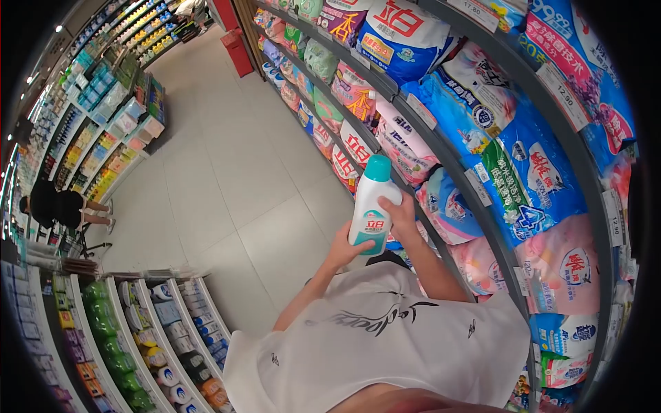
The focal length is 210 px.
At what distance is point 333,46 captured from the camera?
1.981 ft

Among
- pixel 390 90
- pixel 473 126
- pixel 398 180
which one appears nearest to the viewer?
pixel 473 126

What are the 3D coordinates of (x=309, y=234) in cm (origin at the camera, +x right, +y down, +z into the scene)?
(-9.6, 18.1, 166.1)

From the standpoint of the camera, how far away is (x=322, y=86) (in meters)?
0.940

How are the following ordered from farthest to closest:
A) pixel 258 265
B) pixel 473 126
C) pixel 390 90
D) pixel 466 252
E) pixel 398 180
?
pixel 258 265 → pixel 398 180 → pixel 466 252 → pixel 390 90 → pixel 473 126

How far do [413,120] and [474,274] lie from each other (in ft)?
1.748

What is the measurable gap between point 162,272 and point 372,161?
1.393 m

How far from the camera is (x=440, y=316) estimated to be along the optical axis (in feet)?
0.760

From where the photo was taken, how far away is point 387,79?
0.491 meters

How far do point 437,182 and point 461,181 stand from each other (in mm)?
157

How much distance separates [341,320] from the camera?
1.030 ft

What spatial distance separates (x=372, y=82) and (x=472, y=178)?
1.316 ft

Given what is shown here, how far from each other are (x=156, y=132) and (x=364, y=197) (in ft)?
8.575

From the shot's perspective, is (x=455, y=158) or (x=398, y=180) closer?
(x=455, y=158)

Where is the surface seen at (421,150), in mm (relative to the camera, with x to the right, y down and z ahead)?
(278, -170, 527)

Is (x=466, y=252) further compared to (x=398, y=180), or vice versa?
(x=398, y=180)

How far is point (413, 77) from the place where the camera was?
1.454 ft

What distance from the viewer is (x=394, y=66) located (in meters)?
0.433

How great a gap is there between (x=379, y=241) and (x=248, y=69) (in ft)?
8.874

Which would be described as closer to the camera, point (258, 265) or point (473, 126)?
point (473, 126)

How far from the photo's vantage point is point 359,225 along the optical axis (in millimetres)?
434

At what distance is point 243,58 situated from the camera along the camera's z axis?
195.5 centimetres

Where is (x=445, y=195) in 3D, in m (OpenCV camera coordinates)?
(0.380, -0.050, 0.574)
